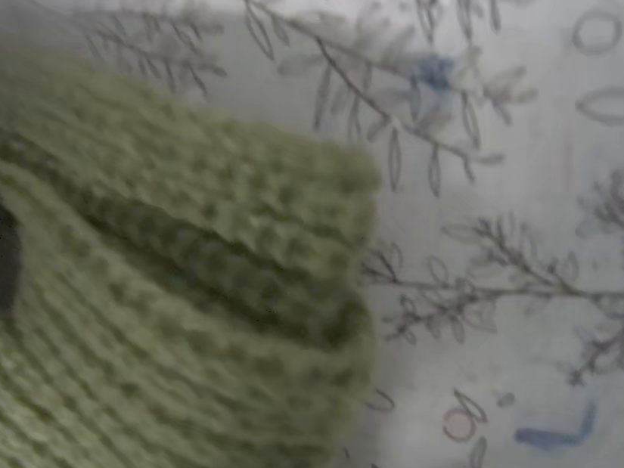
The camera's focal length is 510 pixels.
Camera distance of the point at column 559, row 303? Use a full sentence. The distance between the camera and the point at column 559, row 303 comes out to 9.2 centimetres.
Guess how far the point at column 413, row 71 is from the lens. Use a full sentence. The range from the camera to the point at column 413, row 71 is 9.2 centimetres.
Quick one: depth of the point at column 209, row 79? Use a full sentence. Looking through the camera, the point at column 209, row 79 is about 10.1 centimetres away.
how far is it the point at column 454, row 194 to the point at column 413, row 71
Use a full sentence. The distance of the point at column 454, row 194 from the point at column 413, row 71 is about 2.1 centimetres.
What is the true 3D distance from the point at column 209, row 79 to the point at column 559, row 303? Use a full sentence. Between the point at column 209, row 79 and the point at column 559, row 303, the distance is 7.5 centimetres.
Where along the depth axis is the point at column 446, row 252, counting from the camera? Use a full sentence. The depth of the point at column 446, row 252 is 9.5 centimetres.
